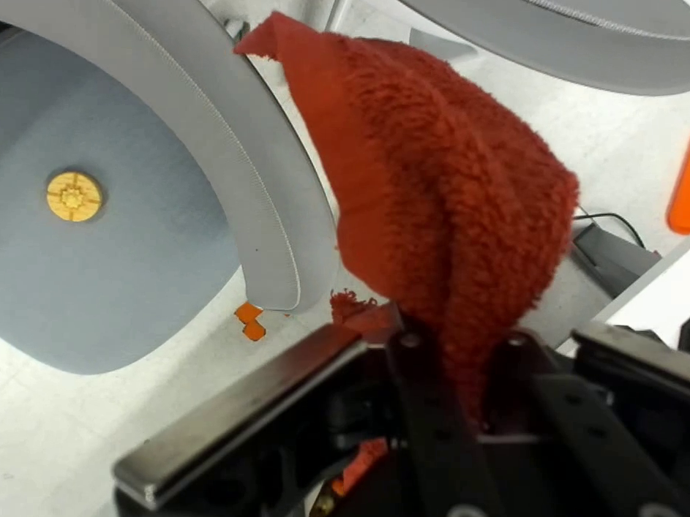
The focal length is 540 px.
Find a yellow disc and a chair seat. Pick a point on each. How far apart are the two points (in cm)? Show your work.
Yellow disc: at (73, 197), depth ≈ 75.6 cm
Chair seat: at (21, 277), depth ≈ 80.9 cm
Offset across the image ≈ 15.5 cm
Depth offset = 80.9 - 75.6 = 5.3 cm
Total distance = √(offset across the image² + depth offset²) = √(15.5² + 5.3²) = 16.4 cm
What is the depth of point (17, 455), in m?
1.39
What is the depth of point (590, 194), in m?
1.32
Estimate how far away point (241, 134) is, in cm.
37.9
